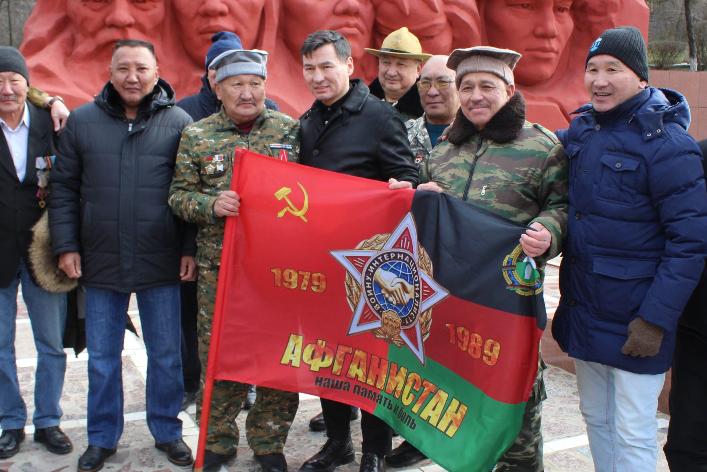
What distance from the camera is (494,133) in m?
2.83

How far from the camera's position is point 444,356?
2.90 meters

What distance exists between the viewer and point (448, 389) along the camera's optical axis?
9.48 ft

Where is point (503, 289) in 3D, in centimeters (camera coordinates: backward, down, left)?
(-276, 20, -55)

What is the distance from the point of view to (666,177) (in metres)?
2.51

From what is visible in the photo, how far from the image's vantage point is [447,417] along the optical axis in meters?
2.87

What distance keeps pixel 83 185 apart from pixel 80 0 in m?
6.52

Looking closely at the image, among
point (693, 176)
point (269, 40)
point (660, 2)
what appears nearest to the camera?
point (693, 176)

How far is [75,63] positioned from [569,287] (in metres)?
7.96

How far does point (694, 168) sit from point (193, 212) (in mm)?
1963

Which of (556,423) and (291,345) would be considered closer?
(291,345)

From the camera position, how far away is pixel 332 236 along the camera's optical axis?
121 inches

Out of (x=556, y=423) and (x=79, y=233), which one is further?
(x=556, y=423)

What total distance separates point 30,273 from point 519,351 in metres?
2.23

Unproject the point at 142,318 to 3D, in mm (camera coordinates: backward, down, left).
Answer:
(-3553, 398, 1022)

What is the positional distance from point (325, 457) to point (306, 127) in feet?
5.00

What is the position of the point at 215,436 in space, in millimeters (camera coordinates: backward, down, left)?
(-3415, 928, 638)

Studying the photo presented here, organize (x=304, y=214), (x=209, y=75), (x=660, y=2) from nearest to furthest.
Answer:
(x=304, y=214) → (x=209, y=75) → (x=660, y=2)

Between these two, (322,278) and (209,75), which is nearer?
(322,278)

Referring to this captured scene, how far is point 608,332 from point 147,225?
6.55ft

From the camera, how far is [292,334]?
3172mm

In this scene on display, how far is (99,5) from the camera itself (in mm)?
8995

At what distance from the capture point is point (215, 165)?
3.31 metres
